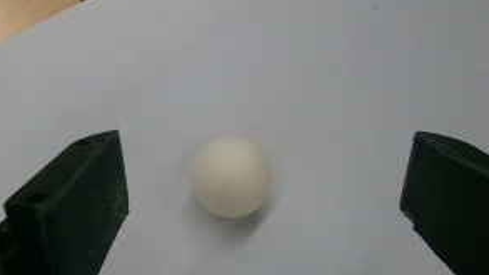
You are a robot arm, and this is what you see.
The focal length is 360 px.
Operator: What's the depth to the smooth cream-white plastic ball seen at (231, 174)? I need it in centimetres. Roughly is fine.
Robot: Around 16 cm.
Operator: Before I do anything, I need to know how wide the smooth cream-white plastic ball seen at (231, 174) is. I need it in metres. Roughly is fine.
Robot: Around 0.04 m.
